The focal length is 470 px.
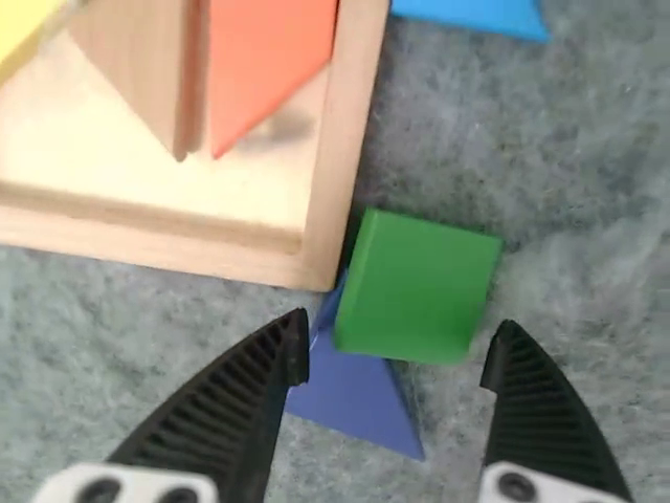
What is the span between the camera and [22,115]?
0.116 meters

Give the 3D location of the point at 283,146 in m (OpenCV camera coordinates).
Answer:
(-0.015, -0.026, 0.117)

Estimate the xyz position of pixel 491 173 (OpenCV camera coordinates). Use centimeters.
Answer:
(3.7, -2.0, 11.9)

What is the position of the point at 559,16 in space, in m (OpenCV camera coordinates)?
(0.048, -0.053, 0.106)

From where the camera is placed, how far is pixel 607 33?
0.107 m

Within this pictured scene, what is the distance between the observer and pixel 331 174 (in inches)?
4.49

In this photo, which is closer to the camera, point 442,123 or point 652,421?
point 442,123

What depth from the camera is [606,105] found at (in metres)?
0.112

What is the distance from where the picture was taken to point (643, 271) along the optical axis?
12.8 centimetres

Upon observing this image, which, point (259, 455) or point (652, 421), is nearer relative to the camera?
point (259, 455)

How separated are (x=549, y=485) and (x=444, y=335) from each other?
52mm

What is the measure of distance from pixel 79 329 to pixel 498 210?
0.407 ft

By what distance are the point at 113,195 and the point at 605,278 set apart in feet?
0.434

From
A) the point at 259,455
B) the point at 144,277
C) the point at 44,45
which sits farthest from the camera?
the point at 144,277

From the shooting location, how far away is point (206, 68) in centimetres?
11.0

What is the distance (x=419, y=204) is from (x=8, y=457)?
16.0cm

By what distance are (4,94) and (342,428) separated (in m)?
0.126

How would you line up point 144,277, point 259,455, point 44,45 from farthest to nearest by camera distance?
1. point 144,277
2. point 44,45
3. point 259,455

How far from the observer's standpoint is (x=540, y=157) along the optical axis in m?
0.117

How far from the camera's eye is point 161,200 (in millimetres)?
122

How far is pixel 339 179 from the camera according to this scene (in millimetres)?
114

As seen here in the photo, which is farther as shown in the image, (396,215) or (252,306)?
(252,306)

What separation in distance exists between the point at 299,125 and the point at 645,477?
15.8cm
